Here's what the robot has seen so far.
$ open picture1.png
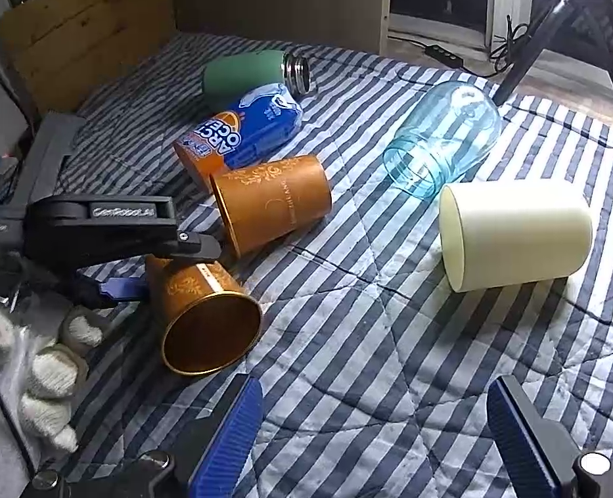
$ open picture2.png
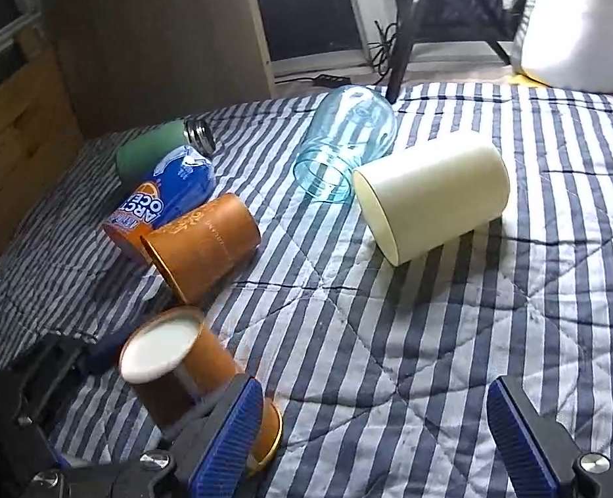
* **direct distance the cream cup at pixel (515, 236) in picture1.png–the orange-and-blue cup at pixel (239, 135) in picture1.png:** 27 cm
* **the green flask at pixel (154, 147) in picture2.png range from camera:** 47 cm
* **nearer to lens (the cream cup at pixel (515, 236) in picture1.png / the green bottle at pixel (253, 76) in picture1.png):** The cream cup
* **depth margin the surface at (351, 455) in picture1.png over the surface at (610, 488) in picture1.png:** 17 cm
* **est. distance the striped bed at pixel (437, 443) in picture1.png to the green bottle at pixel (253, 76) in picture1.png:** 42 cm
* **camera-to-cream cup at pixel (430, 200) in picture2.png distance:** 25 cm
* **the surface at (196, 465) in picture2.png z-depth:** 8 cm
